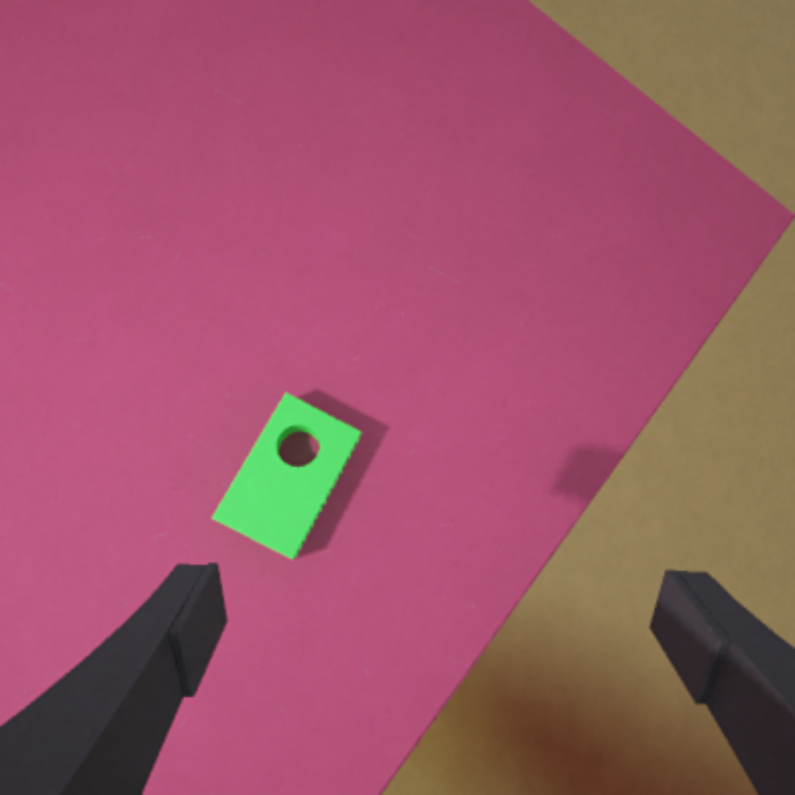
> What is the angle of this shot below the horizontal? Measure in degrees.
72
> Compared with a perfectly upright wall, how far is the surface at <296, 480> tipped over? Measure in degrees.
90
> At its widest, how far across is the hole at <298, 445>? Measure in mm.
20
